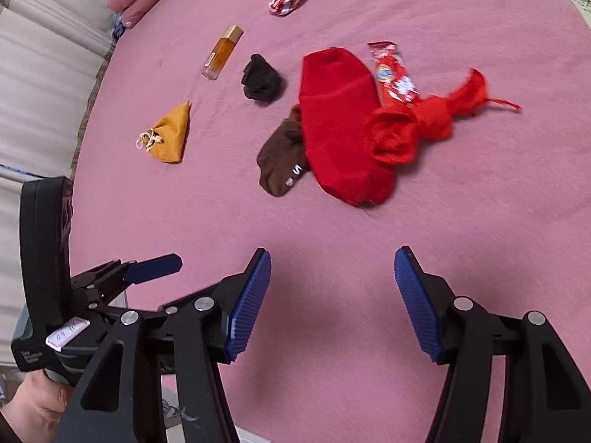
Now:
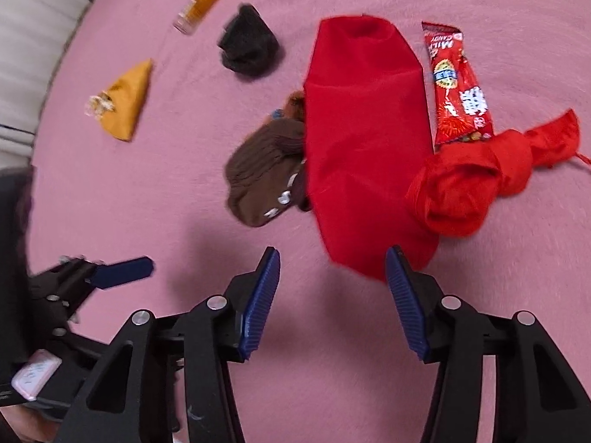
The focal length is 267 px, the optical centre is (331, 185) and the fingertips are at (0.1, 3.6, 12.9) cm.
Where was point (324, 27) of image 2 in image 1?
[305, 61]
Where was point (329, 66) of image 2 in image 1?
[312, 85]
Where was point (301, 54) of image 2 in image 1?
[297, 82]
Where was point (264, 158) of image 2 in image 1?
[281, 145]
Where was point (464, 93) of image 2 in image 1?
[398, 82]
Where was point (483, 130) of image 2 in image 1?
[414, 101]
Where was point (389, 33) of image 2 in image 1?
[346, 57]
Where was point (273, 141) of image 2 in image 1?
[285, 135]
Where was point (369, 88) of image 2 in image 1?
[339, 92]
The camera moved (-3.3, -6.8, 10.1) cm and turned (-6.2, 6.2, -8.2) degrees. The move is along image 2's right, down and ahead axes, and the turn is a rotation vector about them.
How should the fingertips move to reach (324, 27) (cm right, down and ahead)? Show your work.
In image 1: (305, 61)
Lens distortion: large, but it has little effect on this depth
With the camera's turn undone = (305, 61) rotated by (6.2, -6.2, 8.2) degrees = (295, 17)
Parallax in x = 295 - 324 = -29 px
Pixels from centre = 295 - 331 = -36 px
Depth = (focal length * move right - pixels from centre * move ahead) / parallax = (267 * (-3.3) - (-36) * 10.1) / (-29) = (-881.1 - (-363.6)) / (-29) = -517.5 / (-29) = 17.8 cm
Right of the camera ~ -0.5 cm
Down from the camera ~ -12.1 cm
From the fingertips = (right, down, depth) - fingertips = (-0.5, -12.1, 17.8) - (0.1, 3.6, 12.9) = (-0.6, -15.7, 4.9) cm
Would the fingertips close on that exact spot? no
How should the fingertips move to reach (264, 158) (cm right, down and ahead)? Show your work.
In image 1: (281, 145)
Lens distortion: small
With the camera's turn undone = (281, 145) rotated by (6.2, -6.2, 8.2) degrees = (258, 104)
Parallax in y = 104 - 158 = -54 px
Pixels from centre = 104 - 185 = -81 px
Depth = (focal length * move down - pixels from centre * move ahead) / parallax = (267 * (-6.8) - (-81) * 10.1) / (-54) = (-1815.6 - (-818.1)) / (-54) = -997.5 / (-54) = 18.5 cm
Right of the camera = (x - centre x) * depth / focal length = (264 - 331) * 18.5 / 267 = -4.6 cm
Down from the camera = (y - centre y) * depth / focal length = (158 - 185) * 18.5 / 267 = -1.9 cm
From the fingertips = (right, down, depth) - fingertips = (-4.6, -1.9, 18.5) - (0.1, 3.6, 12.9) = (-4.7, -5.5, 5.6) cm
Would the fingertips close on that exact spot? no
